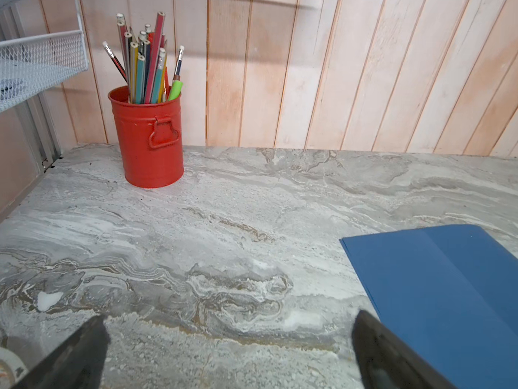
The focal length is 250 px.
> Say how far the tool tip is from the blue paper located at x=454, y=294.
roughly 10.7 inches
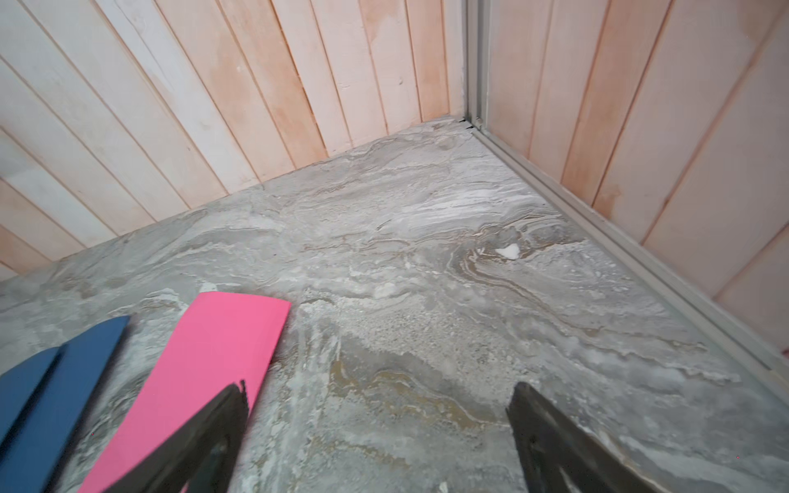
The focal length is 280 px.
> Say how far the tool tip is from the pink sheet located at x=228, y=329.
roughly 10.2 inches
